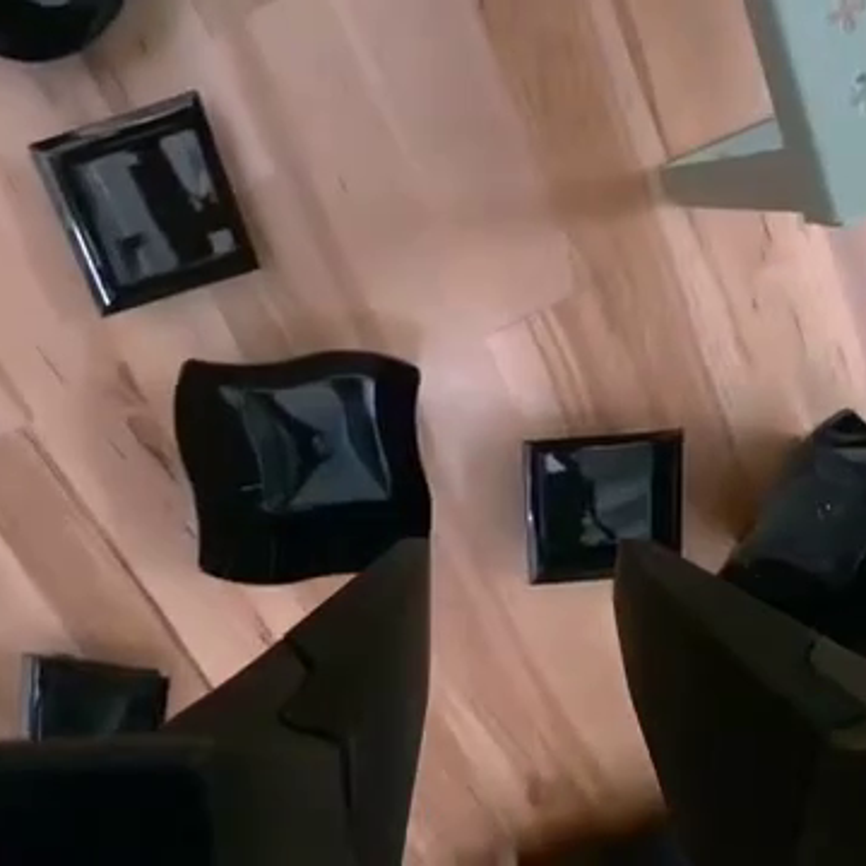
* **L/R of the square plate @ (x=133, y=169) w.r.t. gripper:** left
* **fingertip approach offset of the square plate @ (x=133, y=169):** 7.5 inches
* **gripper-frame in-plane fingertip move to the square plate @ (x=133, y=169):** left by 4.9 inches and up by 1.8 inches
